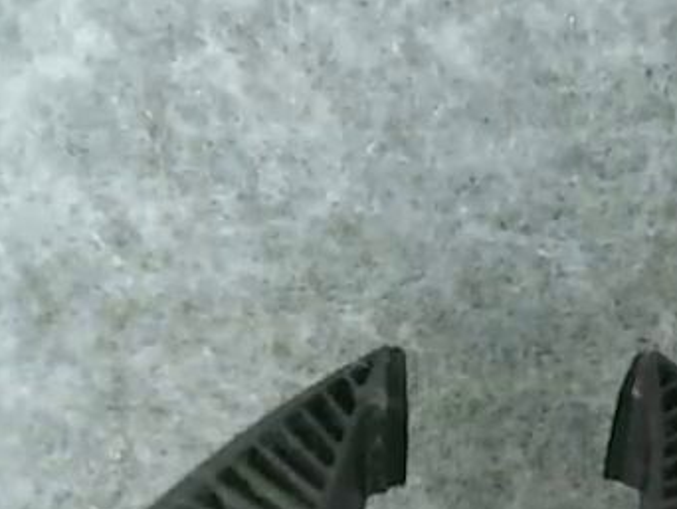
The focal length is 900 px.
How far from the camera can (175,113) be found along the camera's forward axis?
14.4 cm

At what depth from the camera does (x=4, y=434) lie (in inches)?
5.61

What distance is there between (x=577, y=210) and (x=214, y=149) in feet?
0.187

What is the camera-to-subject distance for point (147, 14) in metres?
0.145

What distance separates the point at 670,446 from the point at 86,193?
0.306 feet

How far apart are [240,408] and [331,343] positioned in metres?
0.017

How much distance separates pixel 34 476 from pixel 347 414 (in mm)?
55

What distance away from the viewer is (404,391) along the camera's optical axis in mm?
121

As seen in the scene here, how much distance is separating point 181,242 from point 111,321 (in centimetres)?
1.6

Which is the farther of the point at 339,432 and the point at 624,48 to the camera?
the point at 624,48

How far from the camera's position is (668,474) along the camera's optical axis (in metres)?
0.098

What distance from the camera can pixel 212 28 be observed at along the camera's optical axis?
5.67 inches

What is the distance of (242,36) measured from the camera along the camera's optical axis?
0.143m

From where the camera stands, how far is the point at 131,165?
0.471ft

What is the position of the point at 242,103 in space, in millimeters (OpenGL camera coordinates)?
(-15, 24, -143)

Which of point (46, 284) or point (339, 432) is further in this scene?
point (46, 284)

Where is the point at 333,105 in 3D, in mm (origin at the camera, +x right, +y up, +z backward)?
(-1, 23, -141)

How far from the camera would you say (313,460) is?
0.105m

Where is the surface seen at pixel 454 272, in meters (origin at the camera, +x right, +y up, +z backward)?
(0.018, -0.003, -0.137)

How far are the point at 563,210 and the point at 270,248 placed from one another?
0.149 ft
